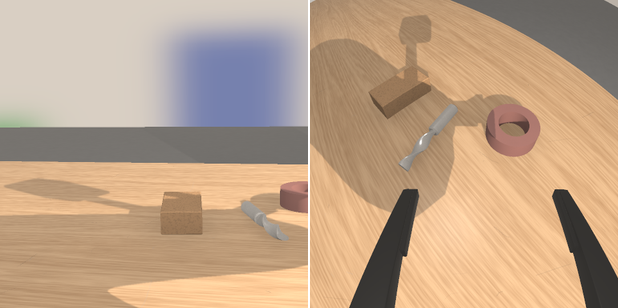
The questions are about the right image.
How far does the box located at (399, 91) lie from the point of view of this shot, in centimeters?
22.7 cm
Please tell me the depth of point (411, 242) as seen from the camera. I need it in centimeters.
16.6 cm
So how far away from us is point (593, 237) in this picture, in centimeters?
7.3 cm
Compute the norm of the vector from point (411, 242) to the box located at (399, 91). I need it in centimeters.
16.2 cm
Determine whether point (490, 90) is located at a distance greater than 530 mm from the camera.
no
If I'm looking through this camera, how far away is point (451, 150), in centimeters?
21.2 cm
